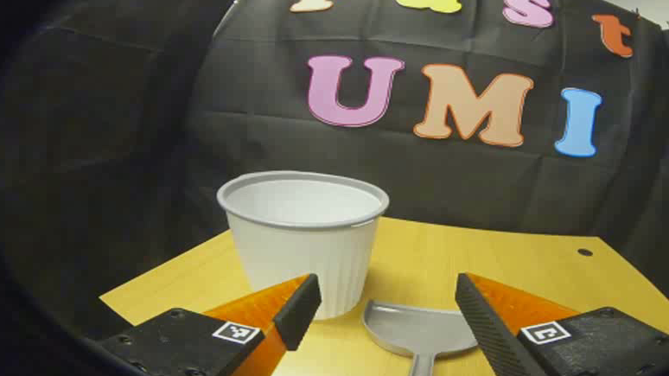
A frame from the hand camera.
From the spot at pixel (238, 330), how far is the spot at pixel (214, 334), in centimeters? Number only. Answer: 0.8
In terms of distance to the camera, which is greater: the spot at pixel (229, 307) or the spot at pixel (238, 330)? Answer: spot at pixel (229, 307)
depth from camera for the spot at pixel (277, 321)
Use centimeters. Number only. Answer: 8.6
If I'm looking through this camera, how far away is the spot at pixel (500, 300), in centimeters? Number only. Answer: 8.4
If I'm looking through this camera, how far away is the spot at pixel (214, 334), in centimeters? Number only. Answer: 6.8
